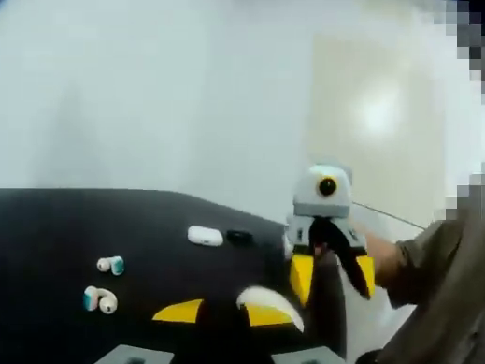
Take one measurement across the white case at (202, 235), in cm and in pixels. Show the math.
Real size ≈ 6.0 cm
Endpoints: (187, 233), (223, 239)
Size in pixels = √((223 - 187)² + (239 - 233)²) = 36 px
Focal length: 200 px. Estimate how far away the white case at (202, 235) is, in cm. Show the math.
Depth = focal length · real size / size in pixels = 200 · 6.0 / 36 = 33.3 cm
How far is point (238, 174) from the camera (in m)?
0.78
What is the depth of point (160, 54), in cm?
55.0
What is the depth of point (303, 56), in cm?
60.4
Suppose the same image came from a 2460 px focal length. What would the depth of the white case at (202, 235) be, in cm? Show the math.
Depth = focal length · real size / size in pixels = 2460 · 6.0 / 36 = 410.0 cm
